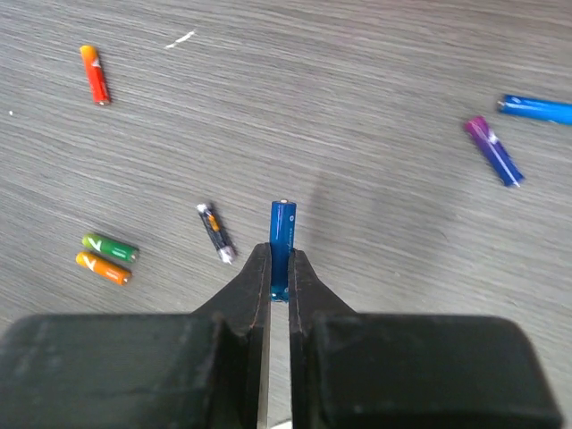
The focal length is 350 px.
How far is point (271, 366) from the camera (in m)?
0.232
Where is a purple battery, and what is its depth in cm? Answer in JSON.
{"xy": [477, 127], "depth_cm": 18.9}
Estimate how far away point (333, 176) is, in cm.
21.8
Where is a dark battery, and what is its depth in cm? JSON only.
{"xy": [219, 237], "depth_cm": 22.9}
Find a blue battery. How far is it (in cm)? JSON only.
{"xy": [282, 216], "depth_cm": 14.0}
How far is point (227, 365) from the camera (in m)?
0.051
